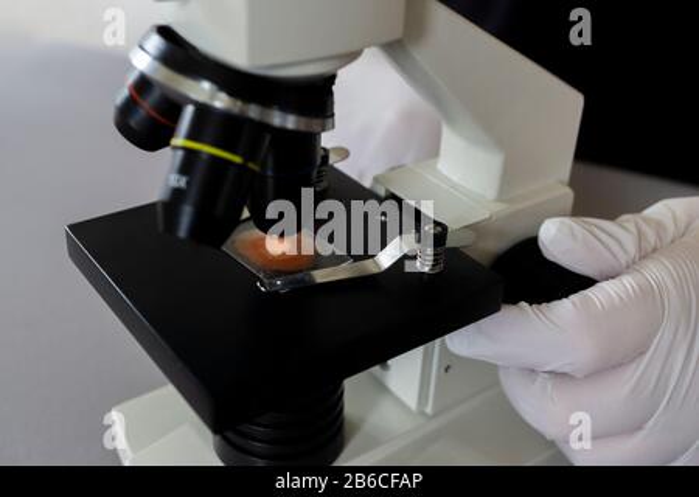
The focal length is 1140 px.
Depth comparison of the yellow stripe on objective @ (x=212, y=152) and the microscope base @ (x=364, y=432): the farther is the microscope base.
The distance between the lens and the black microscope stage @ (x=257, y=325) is 11.3 in.
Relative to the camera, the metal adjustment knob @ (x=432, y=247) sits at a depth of 12.0 in.
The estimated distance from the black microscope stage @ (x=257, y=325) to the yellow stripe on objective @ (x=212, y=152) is 2.0 in.
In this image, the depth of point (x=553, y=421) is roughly 13.1 in.
